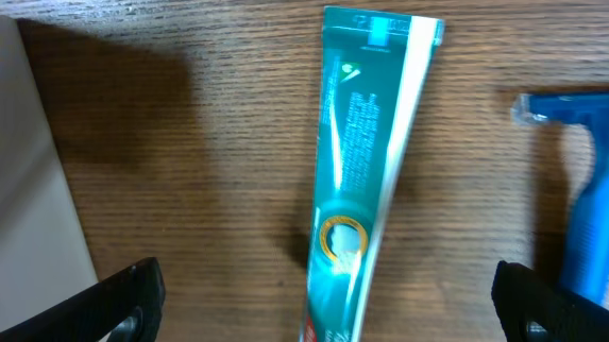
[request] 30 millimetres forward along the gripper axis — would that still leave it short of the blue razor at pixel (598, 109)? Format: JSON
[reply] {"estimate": false}
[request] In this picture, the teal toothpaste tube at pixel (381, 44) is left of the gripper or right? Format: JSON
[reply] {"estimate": "right"}
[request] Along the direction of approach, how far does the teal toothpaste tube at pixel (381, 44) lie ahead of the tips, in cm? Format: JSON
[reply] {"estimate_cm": 3.0}
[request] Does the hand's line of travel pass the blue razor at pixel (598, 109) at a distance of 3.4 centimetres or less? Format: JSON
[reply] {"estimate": false}
